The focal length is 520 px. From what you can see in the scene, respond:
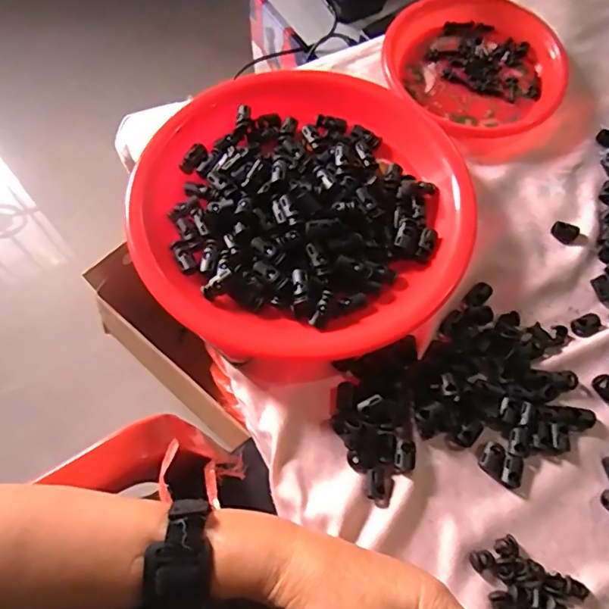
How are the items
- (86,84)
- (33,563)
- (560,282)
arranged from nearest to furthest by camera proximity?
1. (33,563)
2. (560,282)
3. (86,84)

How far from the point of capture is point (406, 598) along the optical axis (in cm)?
27.5

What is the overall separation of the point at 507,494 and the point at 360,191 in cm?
24.0

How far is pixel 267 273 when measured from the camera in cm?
37.3

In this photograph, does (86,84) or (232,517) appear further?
(86,84)

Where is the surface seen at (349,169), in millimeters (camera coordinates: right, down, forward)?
(36, -107, 411)

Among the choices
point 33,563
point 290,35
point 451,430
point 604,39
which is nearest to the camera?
point 33,563

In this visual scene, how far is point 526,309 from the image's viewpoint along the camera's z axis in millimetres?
402

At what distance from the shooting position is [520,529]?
1.131 feet

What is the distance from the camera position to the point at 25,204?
213.2 cm

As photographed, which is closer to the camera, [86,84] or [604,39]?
[604,39]

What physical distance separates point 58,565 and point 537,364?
0.34 metres

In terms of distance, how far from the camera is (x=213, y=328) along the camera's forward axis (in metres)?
0.36

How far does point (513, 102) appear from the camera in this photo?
47.4 centimetres

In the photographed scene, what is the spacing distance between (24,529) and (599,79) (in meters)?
0.58

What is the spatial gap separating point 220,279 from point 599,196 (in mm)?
323

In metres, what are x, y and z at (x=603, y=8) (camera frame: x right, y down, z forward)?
(0.292, -0.289, 0.510)

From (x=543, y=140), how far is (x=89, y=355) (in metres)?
0.77

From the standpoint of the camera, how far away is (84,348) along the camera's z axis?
0.90 meters

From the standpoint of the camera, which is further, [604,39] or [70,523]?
[604,39]

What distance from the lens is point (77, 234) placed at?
2305 mm

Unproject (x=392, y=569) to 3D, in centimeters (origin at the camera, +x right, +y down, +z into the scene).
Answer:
(4.8, 14.4, 28.5)

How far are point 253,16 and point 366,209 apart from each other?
20.38 inches
